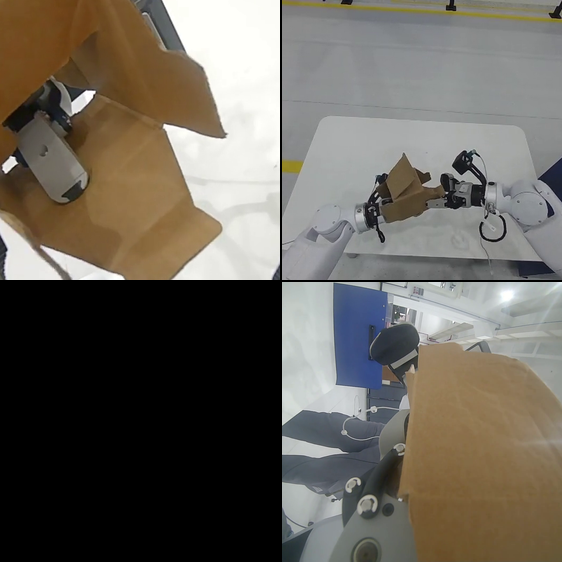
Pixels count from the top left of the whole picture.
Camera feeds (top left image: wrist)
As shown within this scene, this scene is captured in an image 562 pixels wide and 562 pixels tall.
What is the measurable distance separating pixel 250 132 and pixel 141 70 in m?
0.30

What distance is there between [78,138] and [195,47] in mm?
389

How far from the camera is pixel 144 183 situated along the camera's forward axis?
0.446 feet

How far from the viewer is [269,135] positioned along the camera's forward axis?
1.202ft

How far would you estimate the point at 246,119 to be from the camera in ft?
1.29

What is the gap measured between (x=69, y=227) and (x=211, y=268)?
251mm

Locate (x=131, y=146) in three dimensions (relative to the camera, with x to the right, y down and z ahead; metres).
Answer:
(-0.001, 0.003, 0.145)

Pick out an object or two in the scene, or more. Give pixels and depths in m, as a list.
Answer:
- carton [50,65]: 0.113 m

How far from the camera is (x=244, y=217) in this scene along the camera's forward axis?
0.34 metres

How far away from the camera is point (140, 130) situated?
0.481 feet

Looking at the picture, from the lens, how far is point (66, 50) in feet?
0.37

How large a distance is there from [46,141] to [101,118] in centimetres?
3.0

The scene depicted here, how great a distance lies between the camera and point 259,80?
409 mm

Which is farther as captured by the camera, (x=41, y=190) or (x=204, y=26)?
(x=204, y=26)

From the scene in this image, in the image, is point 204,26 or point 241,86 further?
point 204,26

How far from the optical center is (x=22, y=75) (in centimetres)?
10.8

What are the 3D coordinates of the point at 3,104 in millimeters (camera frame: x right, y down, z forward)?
(-46, -13, 109)

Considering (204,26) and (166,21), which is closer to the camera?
(166,21)
